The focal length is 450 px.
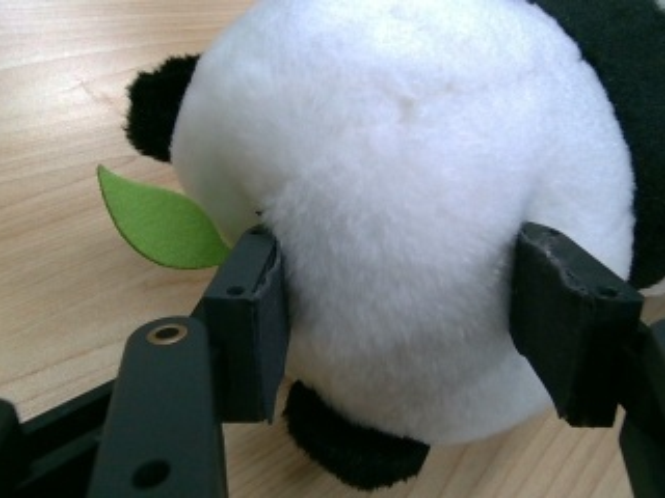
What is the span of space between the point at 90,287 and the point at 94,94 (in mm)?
99

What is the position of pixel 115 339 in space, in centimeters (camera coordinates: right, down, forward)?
(-7.0, 2.9, 14.8)

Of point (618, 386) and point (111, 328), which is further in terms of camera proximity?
point (111, 328)

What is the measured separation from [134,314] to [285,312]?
3.24 inches

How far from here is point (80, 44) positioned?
22.1 centimetres

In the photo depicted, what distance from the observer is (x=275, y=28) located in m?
0.097

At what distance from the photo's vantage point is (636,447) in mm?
65

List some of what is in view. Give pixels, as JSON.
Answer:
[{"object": "green felt leaf", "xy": [161, 220]}]

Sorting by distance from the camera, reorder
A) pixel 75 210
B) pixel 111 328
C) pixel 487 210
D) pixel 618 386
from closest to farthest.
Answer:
pixel 618 386 < pixel 487 210 < pixel 111 328 < pixel 75 210

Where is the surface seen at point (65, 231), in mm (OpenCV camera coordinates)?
(-95, -6, 165)

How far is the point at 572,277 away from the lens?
72 millimetres

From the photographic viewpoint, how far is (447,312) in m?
0.091

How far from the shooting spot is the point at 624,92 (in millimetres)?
115

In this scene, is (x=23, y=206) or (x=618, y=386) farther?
(x=23, y=206)

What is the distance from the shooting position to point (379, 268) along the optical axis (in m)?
0.089

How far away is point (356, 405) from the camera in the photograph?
0.326 feet

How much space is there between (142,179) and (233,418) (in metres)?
0.135

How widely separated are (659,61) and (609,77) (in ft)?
0.042
